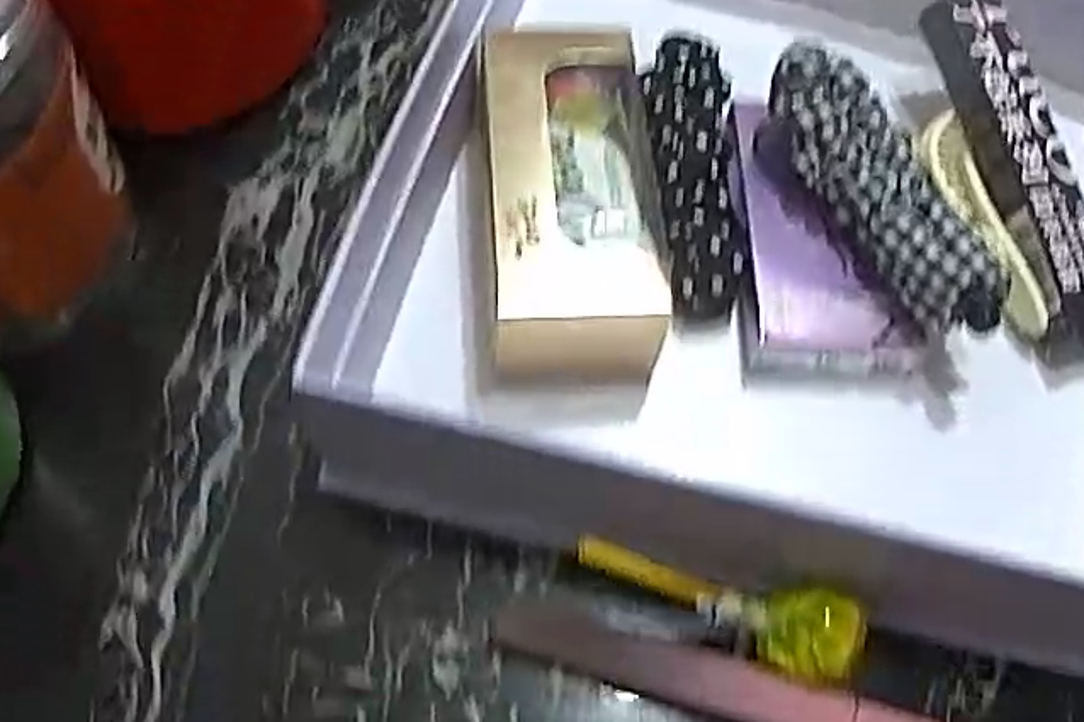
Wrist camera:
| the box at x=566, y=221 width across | 5 centimeters |
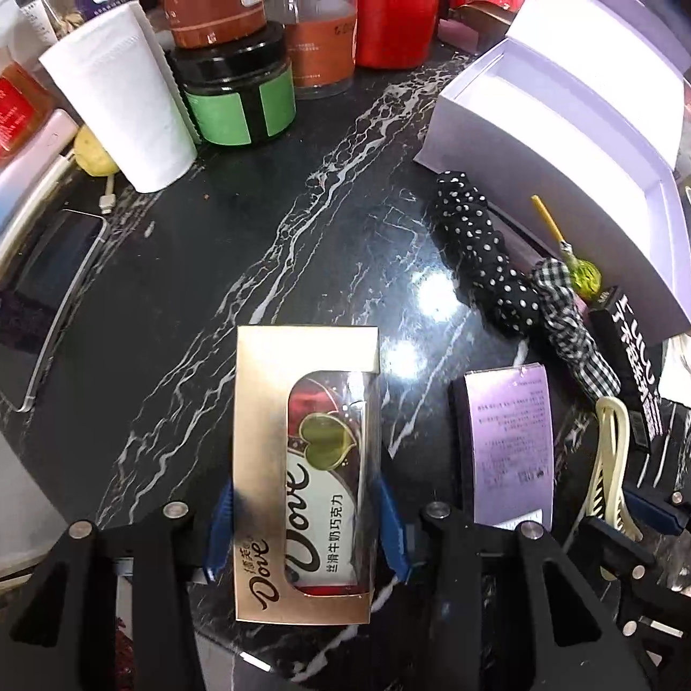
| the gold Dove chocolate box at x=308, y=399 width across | 4 centimeters |
